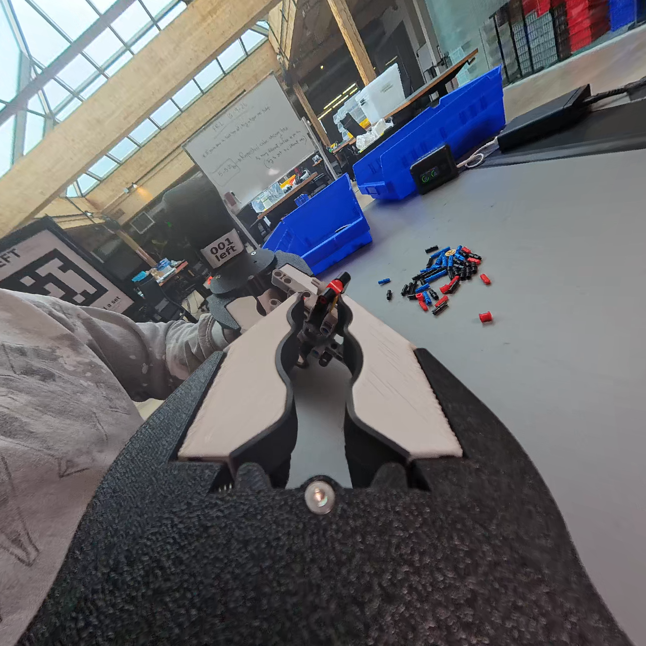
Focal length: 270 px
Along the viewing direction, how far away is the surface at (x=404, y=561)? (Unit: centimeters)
4.4
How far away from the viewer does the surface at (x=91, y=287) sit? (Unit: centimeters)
75.7
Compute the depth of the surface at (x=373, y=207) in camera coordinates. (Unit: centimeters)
69.9
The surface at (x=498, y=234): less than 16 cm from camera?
no
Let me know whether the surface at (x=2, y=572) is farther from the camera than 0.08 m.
yes
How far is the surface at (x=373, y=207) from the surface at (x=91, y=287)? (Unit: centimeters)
80.4
